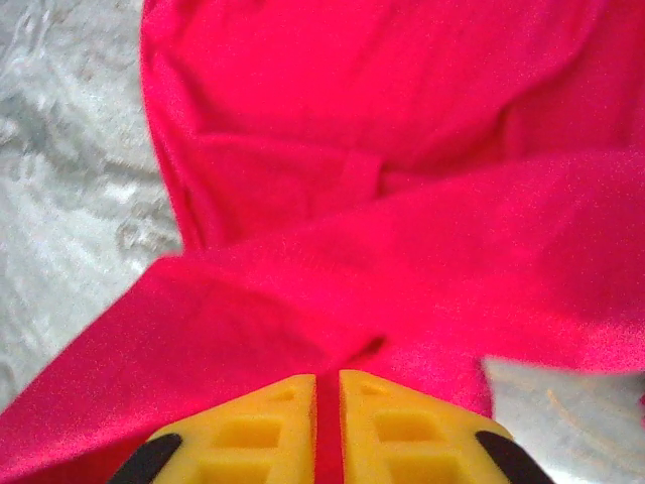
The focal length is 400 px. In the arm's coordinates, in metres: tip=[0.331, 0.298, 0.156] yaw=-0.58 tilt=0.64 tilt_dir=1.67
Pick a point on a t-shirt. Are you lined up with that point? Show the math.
T-shirt: at (403, 151)
Spot straight below the gripper: (400, 338)
Gap right in the image ≈ -0.011 m
Gap up in the image ≈ 0.090 m
Image right, in the arm's axes = (cos(yaw), sin(yaw)) = (cos(-0.58), sin(-0.58)) = (0.836, -0.548)
Image up, in the arm's axes = (-sin(yaw), cos(yaw)) = (0.548, 0.836)
Move = gap right × image right + gap up × image up = -0.011 × (0.836, -0.548) + 0.090 × (0.548, 0.836) = (0.040, 0.081) m
Goal = tip + move = (0.331, 0.298) + (0.040, 0.081) = (0.371, 0.379) m
Length of the move = √(0.040² + 0.081²) = 0.090 m
Lined up (within 0.02 m)? 0.090 ≥ 0.02, so no
